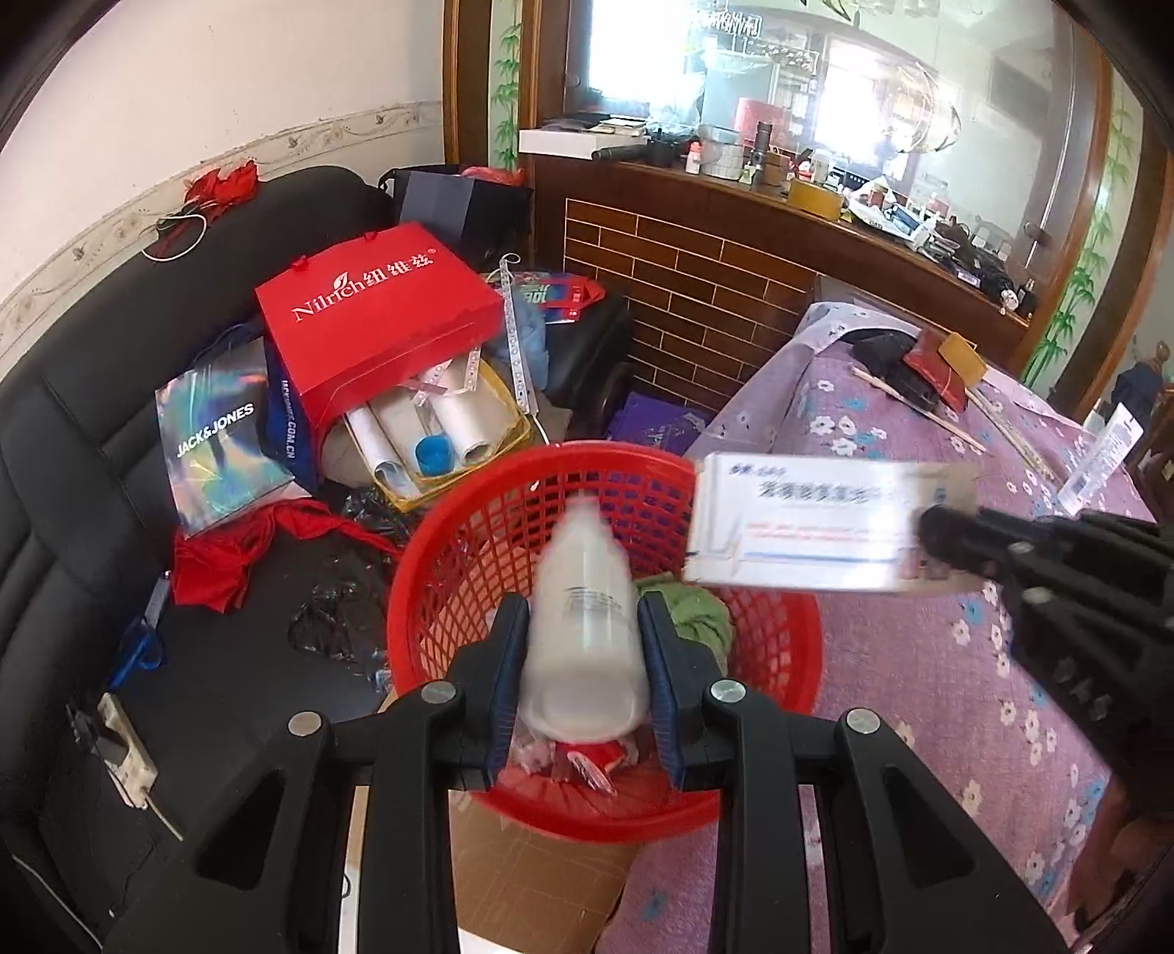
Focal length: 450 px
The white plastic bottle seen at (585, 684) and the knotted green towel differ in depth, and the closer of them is the white plastic bottle.
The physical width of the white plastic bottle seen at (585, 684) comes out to 2.6 cm.
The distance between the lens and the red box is 59.2 cm.
